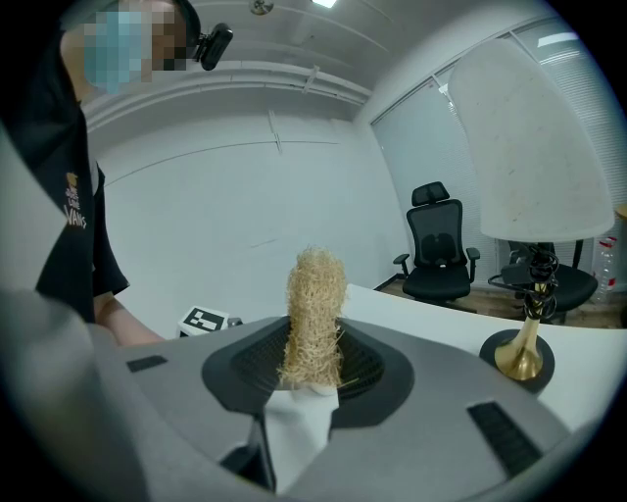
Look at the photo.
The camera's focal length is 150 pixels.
Does pixel [258, 197] appear closer to the camera than pixel [319, 183] in this picture?
Answer:
Yes.
Tell which is farther away: pixel [276, 184] or pixel [181, 270]. Reply in plain English.
Answer:
Looking at pixel [276, 184] and pixel [181, 270], the one further back is pixel [276, 184].
quick check: pixel [215, 238] or pixel [379, 193] closer to cam? Reply in plain English.
Answer:
The nearer to the camera, of pixel [215, 238] and pixel [379, 193], is pixel [215, 238].
I want to know how far pixel [337, 255] is from the camera. [feet] Round it. Reply in plain English.
Answer:
The camera depth at pixel [337, 255] is 6ft.
how far is pixel [258, 197] from pixel [337, 255] in real life
[feet] Round it. Reply in plain English.
Answer:
The segment joining pixel [337, 255] and pixel [258, 197] has a length of 3ft.
Measure how far pixel [276, 184] and pixel [379, 193] are from each other. [feet] Round it. Reply in plain English.
Answer:
Between pixel [276, 184] and pixel [379, 193], the distance is 5ft.
